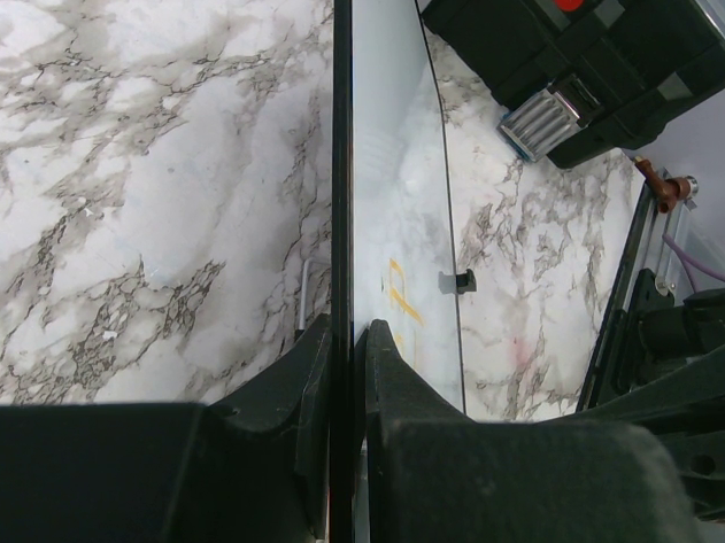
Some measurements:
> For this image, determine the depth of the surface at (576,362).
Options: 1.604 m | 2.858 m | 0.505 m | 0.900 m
0.505 m
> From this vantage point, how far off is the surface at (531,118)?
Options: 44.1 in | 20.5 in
20.5 in
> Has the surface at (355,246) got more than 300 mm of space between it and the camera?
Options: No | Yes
No
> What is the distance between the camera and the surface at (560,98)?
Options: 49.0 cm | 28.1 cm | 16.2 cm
49.0 cm
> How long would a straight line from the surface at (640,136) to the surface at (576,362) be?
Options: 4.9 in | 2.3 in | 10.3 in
10.3 in
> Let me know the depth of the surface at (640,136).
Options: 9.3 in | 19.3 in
19.3 in
